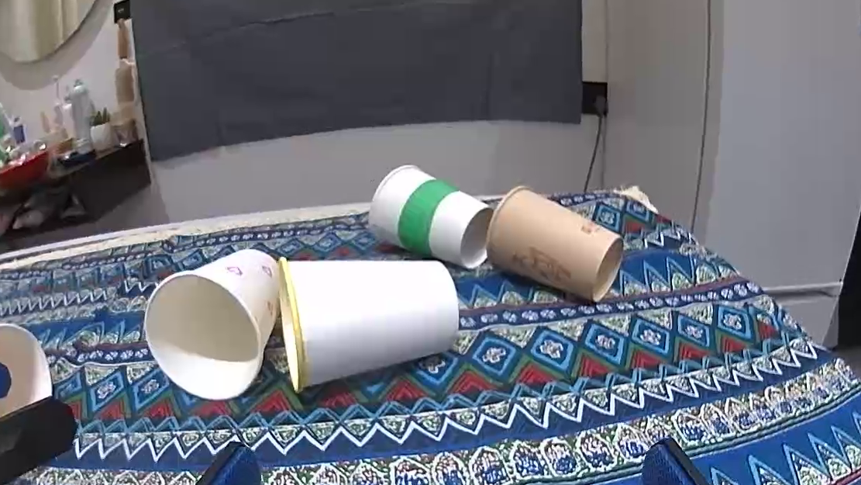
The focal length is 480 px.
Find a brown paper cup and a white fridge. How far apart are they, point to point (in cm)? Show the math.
Brown paper cup: pixel (543, 241), depth ~ 32.8 cm
White fridge: pixel (741, 38), depth ~ 57.9 cm
Gap across the image ~ 57.9 cm
Depth gap = 57.9 - 32.8 = 25.1 cm
Total distance = sqrt(gap across the image**2 + depth gap**2) = sqrt(57.9**2 + 25.1**2) = 63.1 cm
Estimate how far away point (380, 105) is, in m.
1.081
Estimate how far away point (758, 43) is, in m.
0.580
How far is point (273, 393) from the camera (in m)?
0.257
